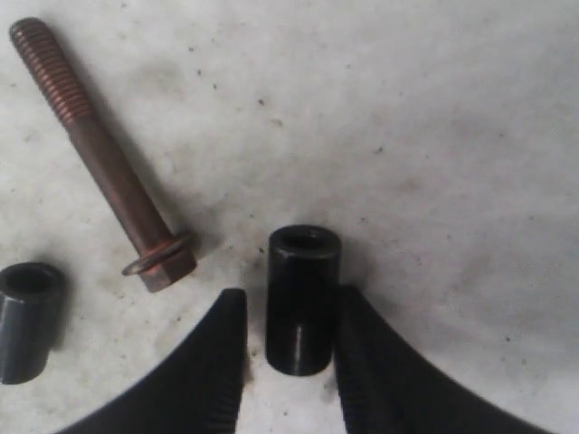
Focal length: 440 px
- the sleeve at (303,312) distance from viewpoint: 10.1 cm
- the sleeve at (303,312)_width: 1.6 cm
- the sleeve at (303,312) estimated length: 3.6 cm
